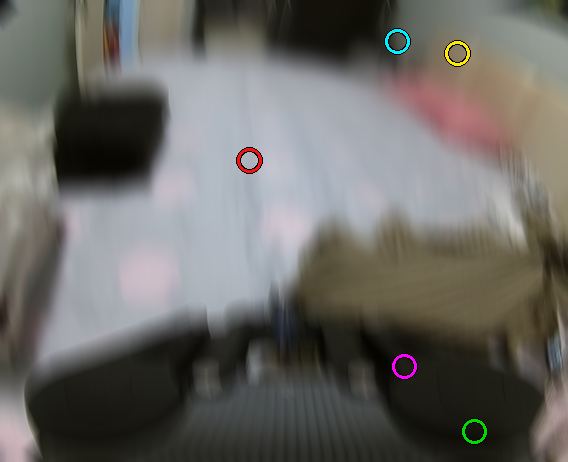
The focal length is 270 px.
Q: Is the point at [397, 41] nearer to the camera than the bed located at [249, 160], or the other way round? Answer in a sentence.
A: Of the two, the bed located at [249, 160] and the point at [397, 41], the one nearest the camera is the bed located at [249, 160].
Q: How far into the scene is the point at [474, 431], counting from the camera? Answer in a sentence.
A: From the viewpoint of this photo, the point at [474, 431] is 3.4 cm away.
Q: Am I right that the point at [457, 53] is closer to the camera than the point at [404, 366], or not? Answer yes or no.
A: No
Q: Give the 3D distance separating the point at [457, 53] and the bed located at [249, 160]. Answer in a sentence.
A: Measured in 3D, the distance from the point at [457, 53] to the bed located at [249, 160] is 168.9 cm.
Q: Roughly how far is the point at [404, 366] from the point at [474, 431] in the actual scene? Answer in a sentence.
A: The actual distance between the point at [404, 366] and the point at [474, 431] is close to 2.9 cm.
